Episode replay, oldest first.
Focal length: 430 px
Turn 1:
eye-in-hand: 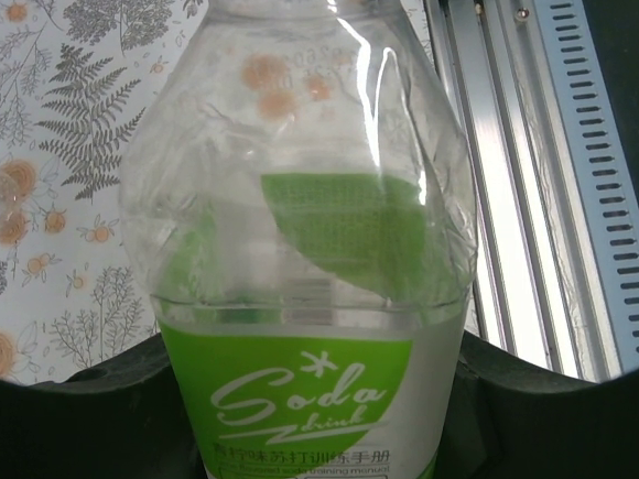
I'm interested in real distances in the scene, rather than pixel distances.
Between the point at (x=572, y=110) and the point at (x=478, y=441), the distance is 0.362m.
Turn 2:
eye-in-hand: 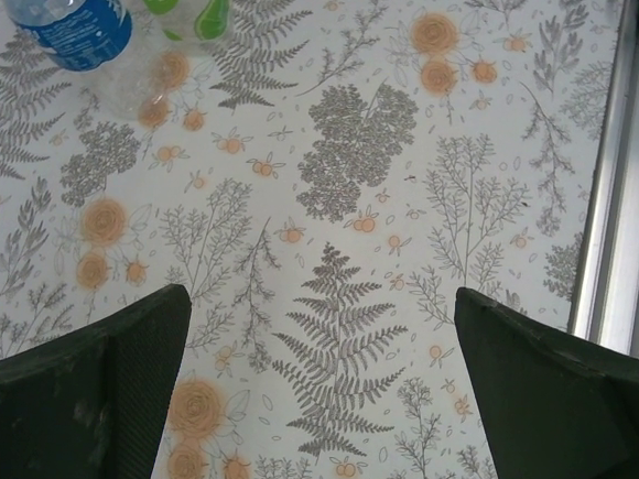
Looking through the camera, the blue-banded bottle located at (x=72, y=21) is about 0.272m away.
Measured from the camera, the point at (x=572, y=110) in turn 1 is 0.349m away.
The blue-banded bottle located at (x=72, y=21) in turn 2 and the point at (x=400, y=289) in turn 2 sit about 0.290m from each other.
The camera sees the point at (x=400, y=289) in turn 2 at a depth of 0.334m.
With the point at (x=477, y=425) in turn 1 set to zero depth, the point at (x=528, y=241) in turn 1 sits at 0.261m.
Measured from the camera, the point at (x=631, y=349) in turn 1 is 0.305m away.
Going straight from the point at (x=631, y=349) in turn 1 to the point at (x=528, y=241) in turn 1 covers 0.102m.
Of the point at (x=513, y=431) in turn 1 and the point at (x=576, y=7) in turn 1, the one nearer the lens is the point at (x=513, y=431) in turn 1.
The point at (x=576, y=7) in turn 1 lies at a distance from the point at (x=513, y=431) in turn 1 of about 0.433m.
